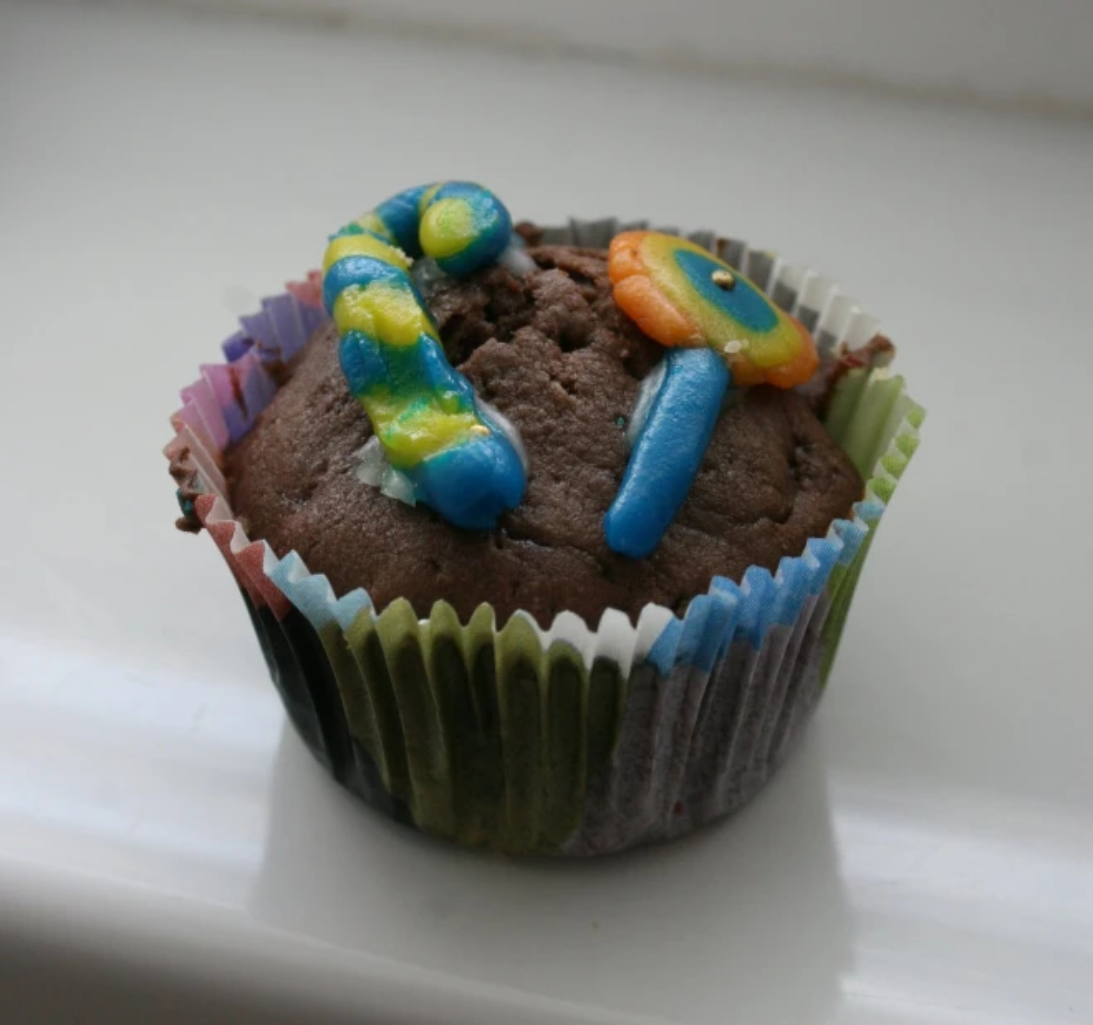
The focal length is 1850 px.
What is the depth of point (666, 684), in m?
0.17
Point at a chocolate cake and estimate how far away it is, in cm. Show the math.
Position in the image: (570, 464)
Endpoints: (227, 459), (858, 474)
Size in pixels = sqrt((858 - 227)**2 + (474 - 459)**2) = 631 px
Actual size ~ 6.0 cm
Distance = focal length * actual size / size in pixels = 1850 * 6.0 / 631 = 17.6 cm
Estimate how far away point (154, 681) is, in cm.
20.0
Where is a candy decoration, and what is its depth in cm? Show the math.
Position in the image: (413, 348)
Endpoints: (396, 196), (456, 524)
Size in pixels = sqrt((456 - 396)**2 + (524 - 196)**2) = 333 px
Actual size ~ 3.1 cm
Distance = focal length * actual size / size in pixels = 1850 * 3.1 / 333 = 17.2 cm
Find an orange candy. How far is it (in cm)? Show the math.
Position in the image: (707, 308)
Endpoints: (610, 249), (812, 373)
Size in pixels = sqrt((812 - 610)**2 + (373 - 249)**2) = 237 px
Actual size ~ 2.3 cm
Distance = focal length * actual size / size in pixels = 1850 * 2.3 / 237 = 18.0 cm
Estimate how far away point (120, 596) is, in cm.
21.0
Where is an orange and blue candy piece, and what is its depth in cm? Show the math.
Position in the image: (694, 368)
Endpoints: (645, 557), (714, 259)
Size in pixels = sqrt((714 - 645)**2 + (557 - 259)**2) = 306 px
Actual size ~ 2.9 cm
Distance = focal length * actual size / size in pixels = 1850 * 2.9 / 306 = 17.5 cm
